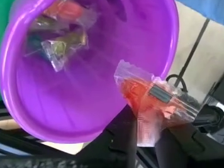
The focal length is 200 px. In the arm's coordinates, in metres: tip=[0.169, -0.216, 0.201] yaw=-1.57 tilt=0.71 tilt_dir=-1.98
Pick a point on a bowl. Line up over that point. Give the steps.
Bowl: at (37, 119)
Going straight down, the gripper lands at: (29, 15)
Offset right in the image ≈ -0.042 m (as if seen from straight overhead; perspective puts the point's pixel right of the landing spot)
Offset up in the image ≈ -0.046 m
Image right, in the arm's axes = (cos(yaw), sin(yaw)) = (cos(-1.57), sin(-1.57)) = (0.001, -1.000)
Image up, in the arm's axes = (-sin(yaw), cos(yaw)) = (1.000, 0.001)
Move = offset right × image right + offset up × image up = -0.042 × (0.001, -1.000) + (-0.046) × (1.000, 0.001) = (-0.046, 0.042) m
New position = tip + move = (0.169, -0.216) + (-0.046, 0.042) = (0.123, -0.174) m
Distance to move = √((-0.046)² + 0.042²) = 0.062 m
Lined up before moving (within 0.02 m)? 0.062 ≥ 0.02, so no
